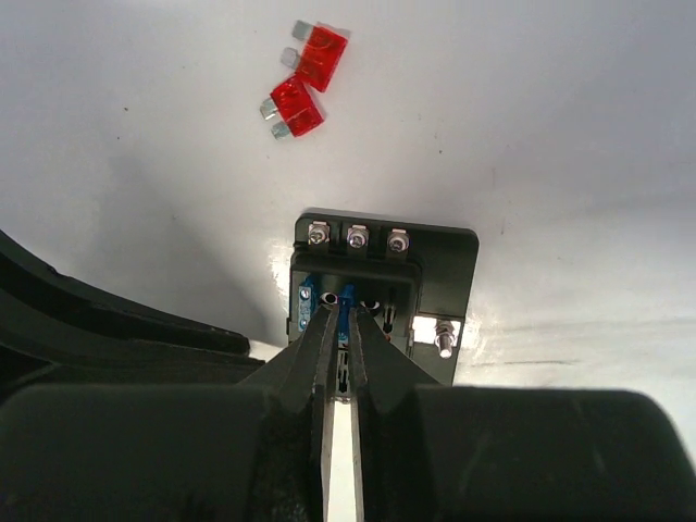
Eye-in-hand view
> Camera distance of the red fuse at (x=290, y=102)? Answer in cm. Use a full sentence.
The estimated depth of the red fuse at (x=290, y=102) from the camera is 15.3 centimetres.
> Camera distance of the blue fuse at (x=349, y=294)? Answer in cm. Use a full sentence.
The estimated depth of the blue fuse at (x=349, y=294) from the camera is 16.0 centimetres.
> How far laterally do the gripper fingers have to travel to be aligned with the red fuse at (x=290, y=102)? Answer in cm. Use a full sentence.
I need to move sideways to line up with the red fuse at (x=290, y=102), and the move is 1.6 centimetres left.
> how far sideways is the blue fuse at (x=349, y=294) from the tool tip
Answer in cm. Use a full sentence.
For the fingers to line up with the blue fuse at (x=349, y=294), the hand should shift 0.5 centimetres right.
